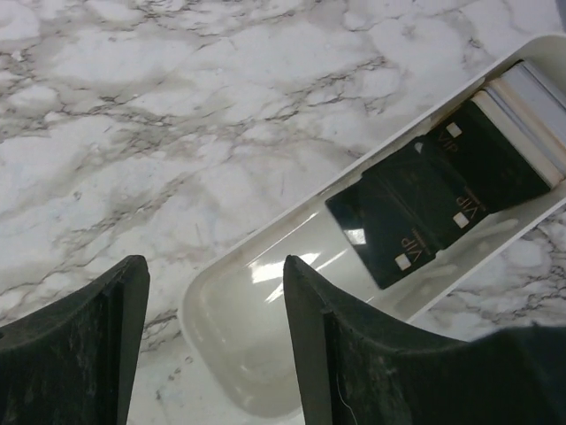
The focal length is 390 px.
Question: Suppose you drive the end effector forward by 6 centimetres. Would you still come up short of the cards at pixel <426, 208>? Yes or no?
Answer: Yes.

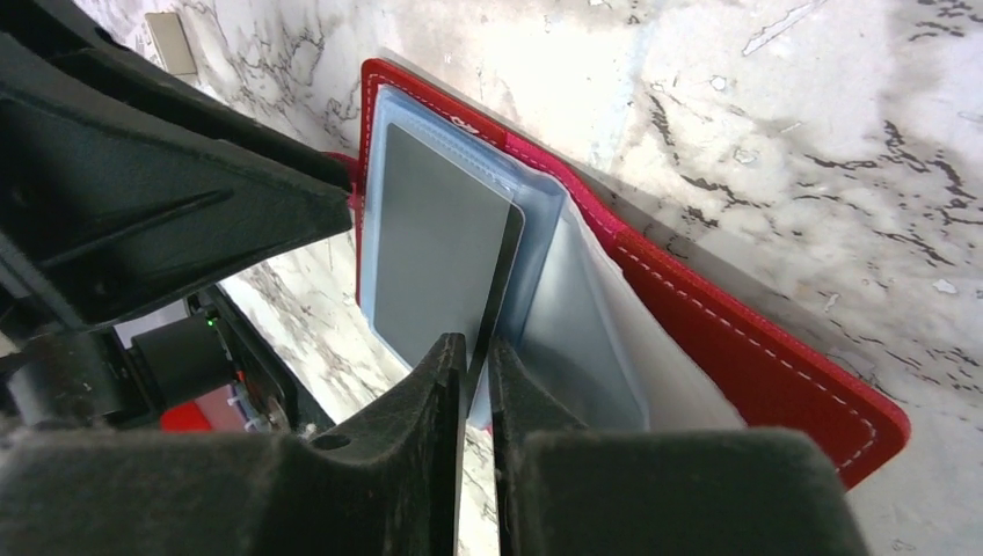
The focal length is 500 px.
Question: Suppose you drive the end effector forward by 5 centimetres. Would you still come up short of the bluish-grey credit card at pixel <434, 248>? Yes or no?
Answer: No.

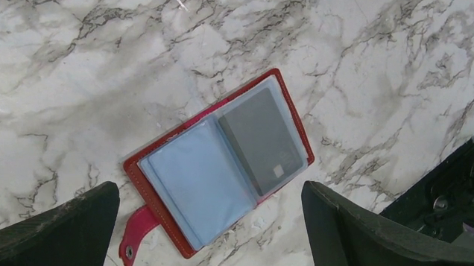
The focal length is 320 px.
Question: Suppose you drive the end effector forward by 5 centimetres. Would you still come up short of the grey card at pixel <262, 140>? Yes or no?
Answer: Yes.

